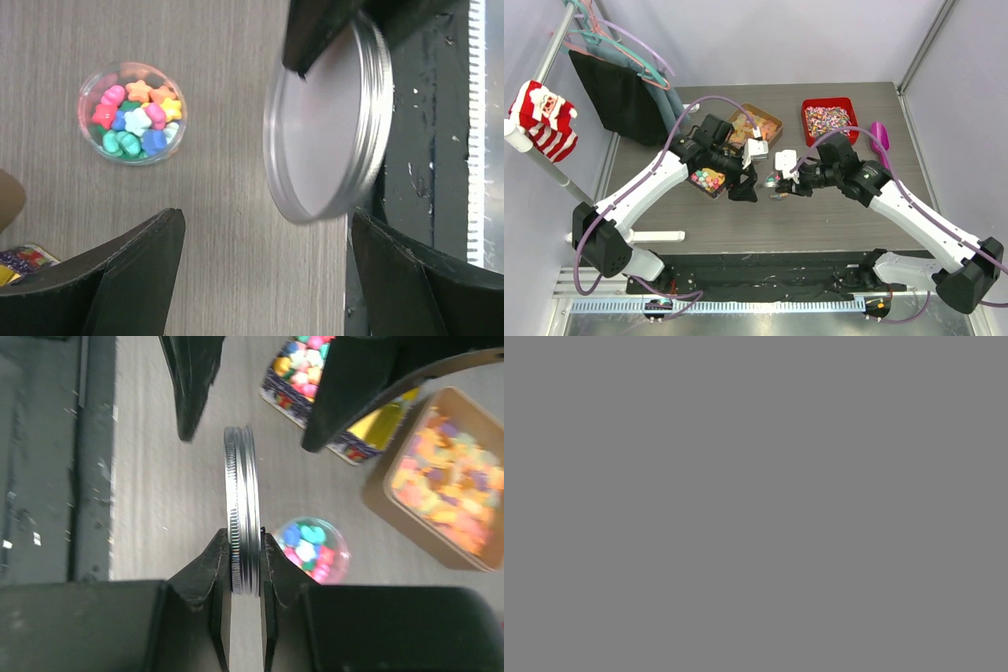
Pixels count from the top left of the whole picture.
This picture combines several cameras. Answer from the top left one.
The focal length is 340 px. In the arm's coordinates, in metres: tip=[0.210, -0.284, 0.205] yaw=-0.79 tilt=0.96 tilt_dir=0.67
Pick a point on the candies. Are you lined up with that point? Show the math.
Candies: pixel (137, 121)
Going straight down, the gripper lands at: (239, 208)
Gap right in the picture ≈ -0.087 m
Gap up in the picture ≈ 0.073 m
Picture right, in the arm's axes = (cos(yaw), sin(yaw)) = (cos(-0.79), sin(-0.79)) = (0.704, -0.710)
Picture up, in the arm's axes = (-sin(yaw), cos(yaw)) = (0.710, 0.704)
Move = gap right × picture right + gap up × picture up = -0.087 × (0.704, -0.710) + 0.073 × (0.710, 0.704) = (-0.009, 0.113) m
New position = tip + move = (0.210, -0.284) + (-0.009, 0.113) = (0.201, -0.171) m
Distance to move = √((-0.009)² + 0.113²) = 0.113 m
Lined up (within 0.02 m)? 0.113 ≥ 0.02, so no
